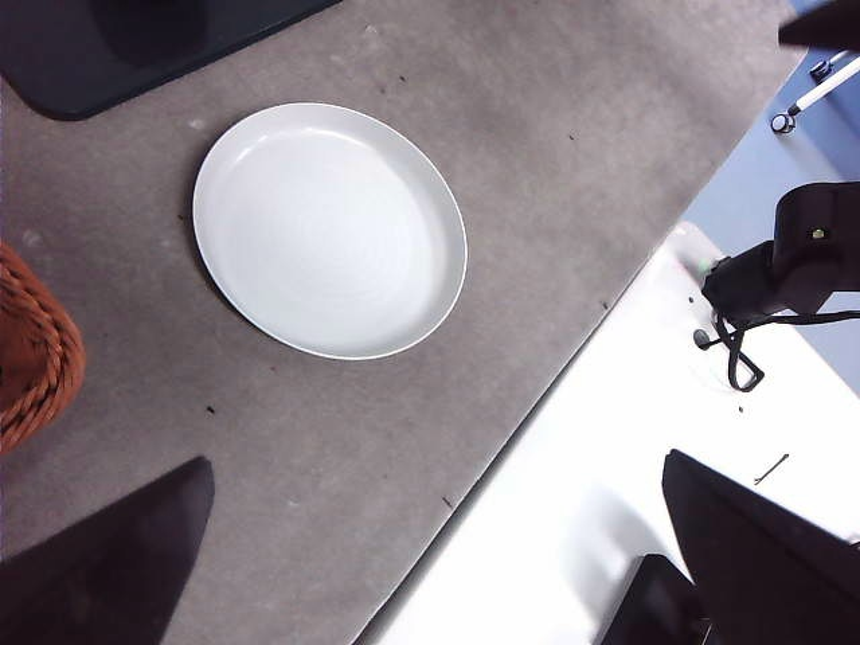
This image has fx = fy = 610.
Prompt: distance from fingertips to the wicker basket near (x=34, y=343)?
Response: 9.6 inches away.

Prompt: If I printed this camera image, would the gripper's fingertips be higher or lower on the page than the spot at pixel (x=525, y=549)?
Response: The gripper's fingertips are higher in the camera image.

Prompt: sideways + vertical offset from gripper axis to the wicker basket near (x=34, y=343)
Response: The gripper should go 7.3 inches to the left and 1.4 inches down.

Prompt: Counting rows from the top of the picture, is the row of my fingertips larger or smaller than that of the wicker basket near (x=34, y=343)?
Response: The row number is larger for the fingertips.

